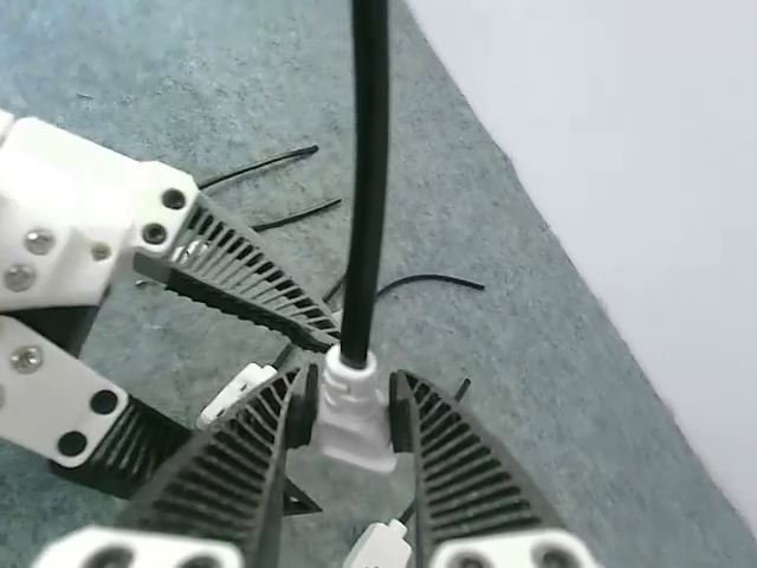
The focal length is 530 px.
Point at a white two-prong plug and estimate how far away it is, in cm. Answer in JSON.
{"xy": [349, 428], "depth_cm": 12.1}
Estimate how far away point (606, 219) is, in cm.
52.3
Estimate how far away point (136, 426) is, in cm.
13.0
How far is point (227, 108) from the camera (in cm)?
46.3
